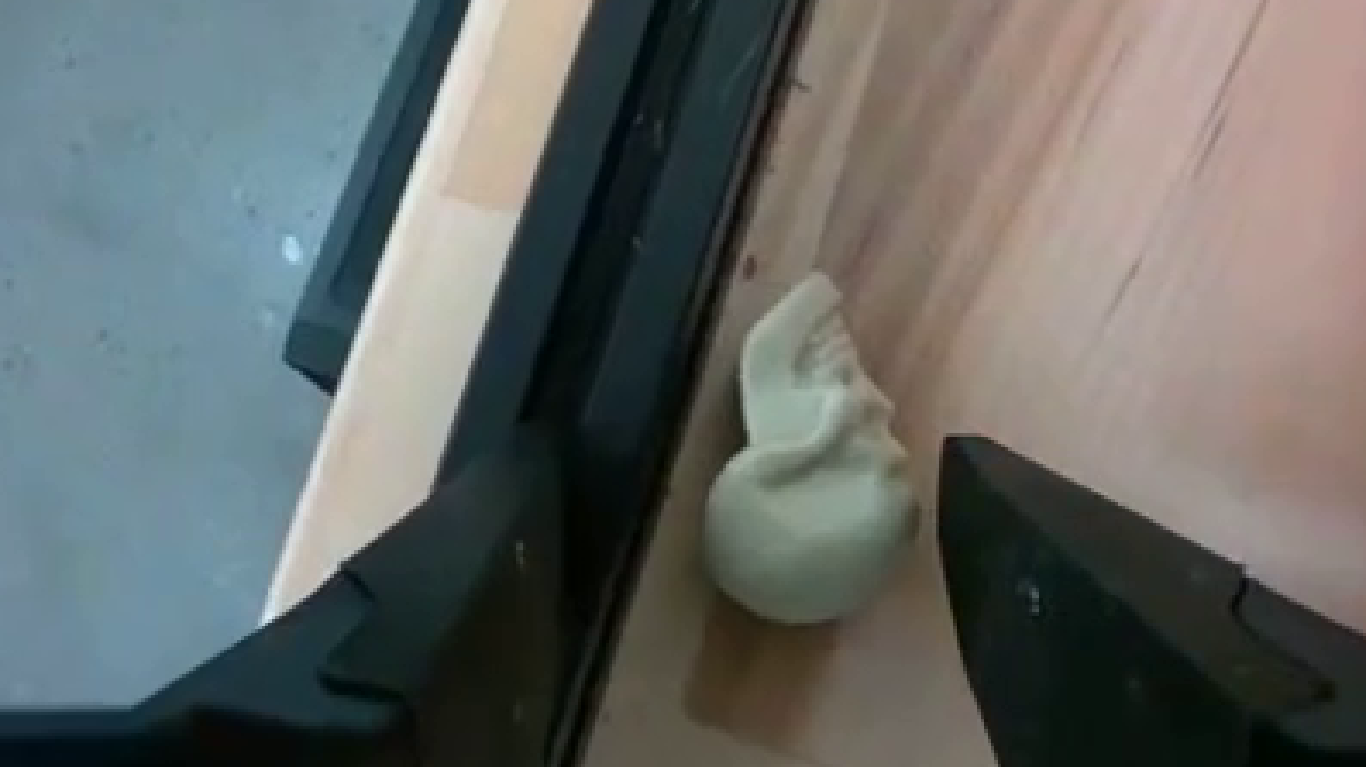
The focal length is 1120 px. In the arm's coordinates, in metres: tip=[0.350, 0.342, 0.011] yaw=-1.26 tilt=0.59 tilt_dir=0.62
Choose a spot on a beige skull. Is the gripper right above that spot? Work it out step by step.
Beige skull: at (806, 497)
Going straight down, the gripper lands at: (766, 483)
Offset right in the image ≈ 0.004 m
Offset up in the image ≈ -0.001 m
Image right, in the arm's axes = (cos(yaw), sin(yaw)) = (cos(-1.26), sin(-1.26)) = (0.306, -0.952)
Image up, in the arm's axes = (-sin(yaw), cos(yaw)) = (0.952, 0.306)
Move = offset right × image right + offset up × image up = 0.004 × (0.306, -0.952) + (-0.001) × (0.952, 0.306) = (0.000, -0.004) m
Goal = tip + move = (0.350, 0.342) + (0.000, -0.004) = (0.350, 0.338) m
Distance to move = √(0.000² + (-0.004)²) = 0.004 m
Lined up (within 0.02 m)? 0.004 < 0.02, so yes
